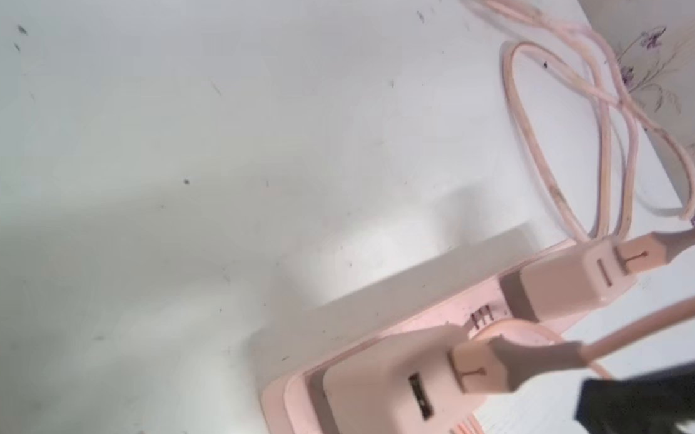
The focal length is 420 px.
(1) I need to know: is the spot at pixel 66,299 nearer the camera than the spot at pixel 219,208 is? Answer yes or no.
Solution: Yes
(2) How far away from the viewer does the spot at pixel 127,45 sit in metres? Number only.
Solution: 0.188
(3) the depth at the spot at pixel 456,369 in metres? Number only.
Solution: 0.125
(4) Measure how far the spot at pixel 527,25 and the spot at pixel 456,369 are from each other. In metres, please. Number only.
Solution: 0.385
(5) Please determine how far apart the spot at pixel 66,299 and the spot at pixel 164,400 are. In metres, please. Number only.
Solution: 0.048
